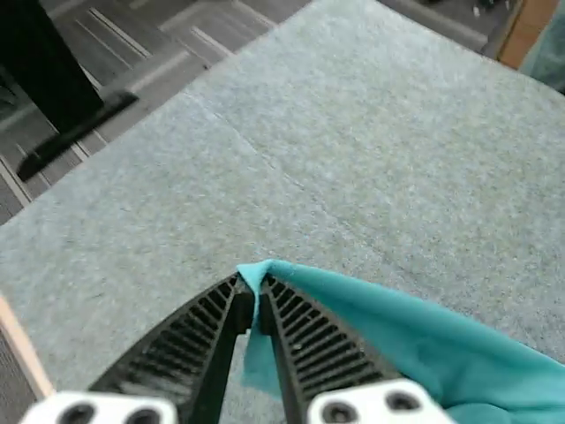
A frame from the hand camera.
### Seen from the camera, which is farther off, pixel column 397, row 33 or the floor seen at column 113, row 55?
The floor seen at column 113, row 55

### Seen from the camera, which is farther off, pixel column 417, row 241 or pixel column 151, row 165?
Pixel column 151, row 165

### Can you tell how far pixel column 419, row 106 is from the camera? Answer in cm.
48.7 cm

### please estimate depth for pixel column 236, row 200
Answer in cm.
44.5 cm

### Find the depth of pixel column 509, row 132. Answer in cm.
45.9 cm

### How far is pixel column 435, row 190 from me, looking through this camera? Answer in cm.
43.0 cm

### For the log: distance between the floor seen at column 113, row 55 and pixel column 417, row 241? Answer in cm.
180.2 cm

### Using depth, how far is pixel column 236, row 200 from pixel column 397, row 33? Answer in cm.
32.9 cm

